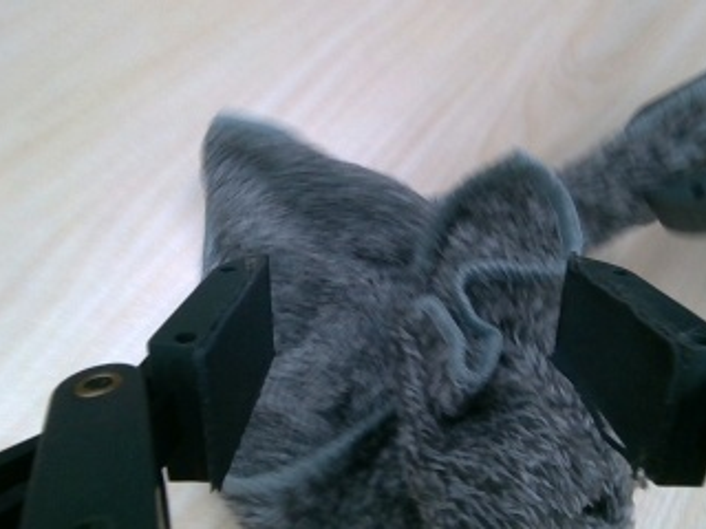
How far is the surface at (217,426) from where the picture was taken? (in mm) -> 74 millimetres
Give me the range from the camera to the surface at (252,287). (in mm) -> 92 millimetres
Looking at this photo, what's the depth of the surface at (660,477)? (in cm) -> 6.9 centimetres
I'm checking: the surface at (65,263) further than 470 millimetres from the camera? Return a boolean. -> False
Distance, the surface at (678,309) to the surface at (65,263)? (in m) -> 0.203 metres
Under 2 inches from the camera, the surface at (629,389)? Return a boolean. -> False
